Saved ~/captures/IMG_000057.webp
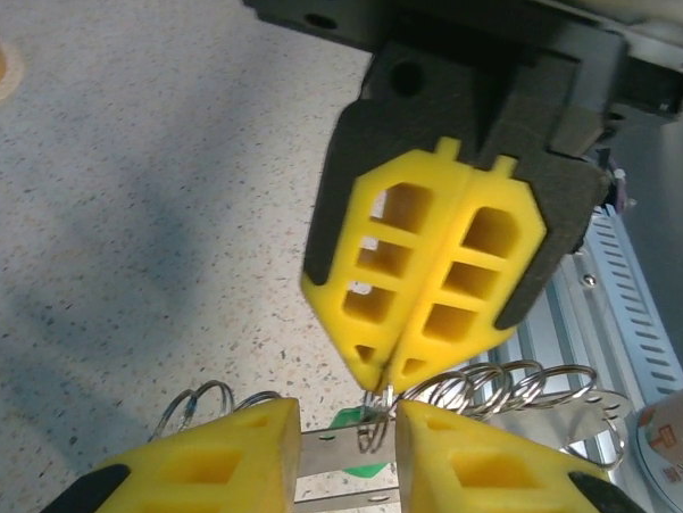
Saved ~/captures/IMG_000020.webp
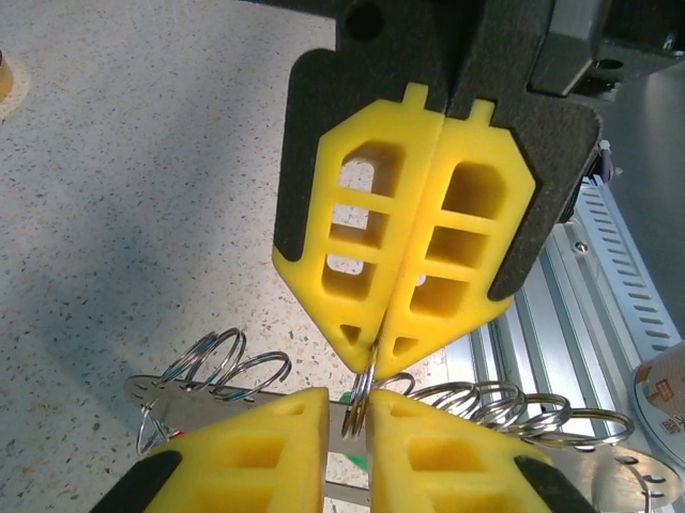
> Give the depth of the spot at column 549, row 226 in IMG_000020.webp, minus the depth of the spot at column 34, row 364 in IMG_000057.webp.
-0.152m
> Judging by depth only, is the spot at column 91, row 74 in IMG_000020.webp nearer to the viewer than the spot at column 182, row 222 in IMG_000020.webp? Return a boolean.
false
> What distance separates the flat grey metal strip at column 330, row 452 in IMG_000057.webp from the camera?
0.110m
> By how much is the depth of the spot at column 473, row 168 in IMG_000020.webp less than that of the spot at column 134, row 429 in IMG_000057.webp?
0.143m
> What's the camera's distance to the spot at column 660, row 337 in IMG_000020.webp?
0.289m
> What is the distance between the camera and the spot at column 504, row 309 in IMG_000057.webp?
0.096m
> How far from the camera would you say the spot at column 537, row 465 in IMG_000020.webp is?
0.061m
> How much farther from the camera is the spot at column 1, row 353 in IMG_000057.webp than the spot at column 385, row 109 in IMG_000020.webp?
0.160m
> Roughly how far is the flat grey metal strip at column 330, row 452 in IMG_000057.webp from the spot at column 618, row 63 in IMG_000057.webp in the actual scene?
0.102m
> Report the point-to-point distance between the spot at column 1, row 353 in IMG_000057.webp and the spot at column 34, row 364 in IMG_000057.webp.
0.018m
